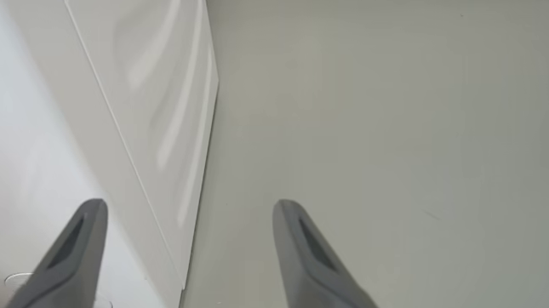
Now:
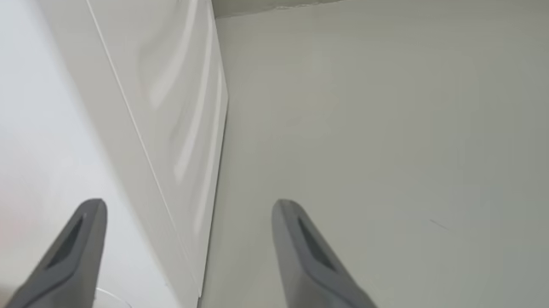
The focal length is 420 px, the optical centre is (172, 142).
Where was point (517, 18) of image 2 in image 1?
[519, 3]
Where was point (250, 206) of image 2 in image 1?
[238, 195]
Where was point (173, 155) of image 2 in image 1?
[155, 141]
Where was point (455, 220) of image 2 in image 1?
[451, 213]
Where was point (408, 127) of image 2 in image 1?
[404, 114]
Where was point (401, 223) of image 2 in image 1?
[394, 215]
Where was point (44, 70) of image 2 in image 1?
out of view
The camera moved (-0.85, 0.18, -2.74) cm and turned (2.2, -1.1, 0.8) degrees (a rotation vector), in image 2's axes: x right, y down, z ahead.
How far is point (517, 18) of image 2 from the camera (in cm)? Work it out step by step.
Same point in image 1: (519, 3)
Lens distortion: too large to triangulate
Depth: about 68.9 cm
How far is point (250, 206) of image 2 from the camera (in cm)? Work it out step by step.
Same point in image 1: (238, 195)
Lens distortion: small
Without the rotation = (238, 195) rotated by (-2.2, 1.1, -0.8) degrees = (248, 211)
Disparity in y = 211 - 206 = 5 px, too small to triangulate
Depth: about 55.7 cm
